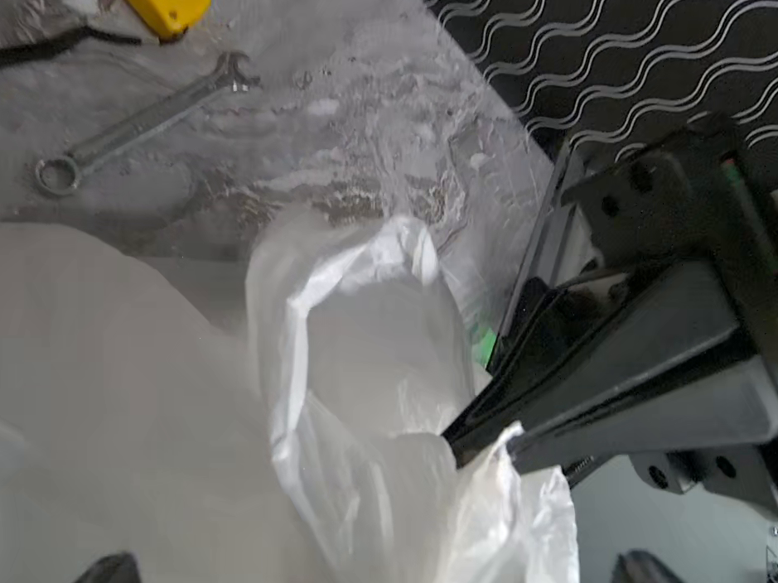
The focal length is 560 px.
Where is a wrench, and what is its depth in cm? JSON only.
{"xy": [60, 172], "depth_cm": 32.0}
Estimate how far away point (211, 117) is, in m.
0.390
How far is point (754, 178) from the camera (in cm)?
13.7
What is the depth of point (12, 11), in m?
0.328
